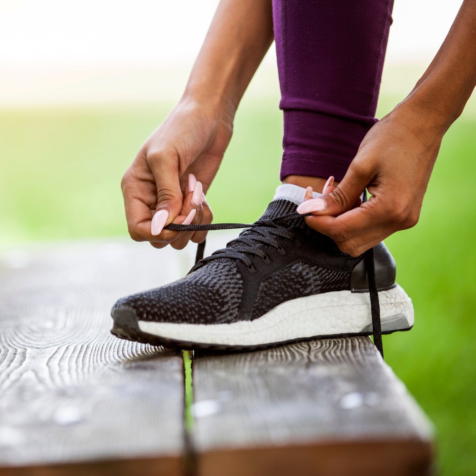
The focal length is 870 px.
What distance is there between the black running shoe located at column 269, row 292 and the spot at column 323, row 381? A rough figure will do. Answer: 6 inches.
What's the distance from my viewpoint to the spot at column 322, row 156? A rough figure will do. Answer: 33 inches.
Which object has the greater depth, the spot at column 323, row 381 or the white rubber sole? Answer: The white rubber sole.
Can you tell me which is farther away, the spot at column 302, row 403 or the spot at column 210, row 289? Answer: The spot at column 210, row 289.
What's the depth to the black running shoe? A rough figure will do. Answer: 31 inches.
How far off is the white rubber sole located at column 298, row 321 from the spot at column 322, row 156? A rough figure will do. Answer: 6 inches.
